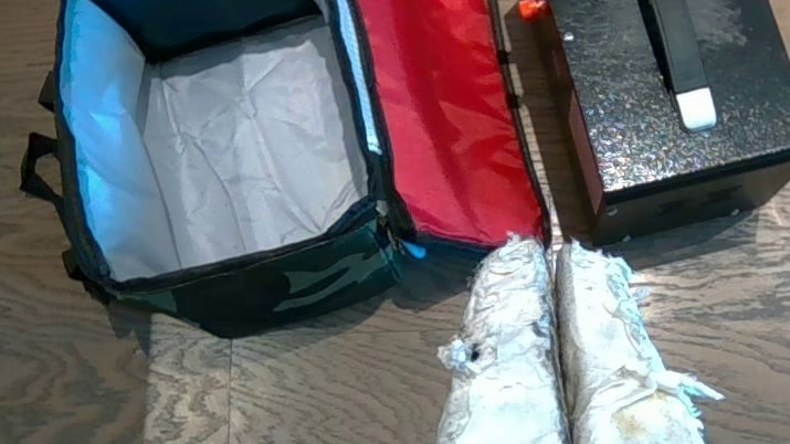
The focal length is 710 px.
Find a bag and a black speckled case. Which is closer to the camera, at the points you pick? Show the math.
Bag: at (287, 144), depth ≈ 65.3 cm
Black speckled case: at (670, 177), depth ≈ 49.3 cm
Comparison: 49.3 < 65.3
Closer: black speckled case
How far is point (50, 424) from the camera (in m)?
0.62
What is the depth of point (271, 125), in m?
0.66
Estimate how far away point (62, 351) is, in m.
0.64
